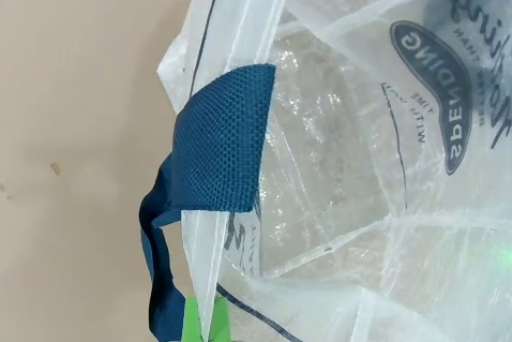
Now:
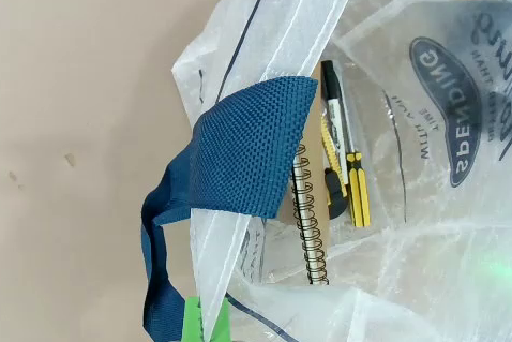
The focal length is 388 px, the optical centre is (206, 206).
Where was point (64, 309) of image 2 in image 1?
[59, 314]
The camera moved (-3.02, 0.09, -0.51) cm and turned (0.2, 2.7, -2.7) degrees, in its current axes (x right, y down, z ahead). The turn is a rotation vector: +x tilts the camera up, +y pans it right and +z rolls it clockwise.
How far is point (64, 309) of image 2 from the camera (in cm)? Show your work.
Same point in image 1: (59, 314)
Lens distortion: too large to triangulate
Estimated depth ≈ 36.9 cm
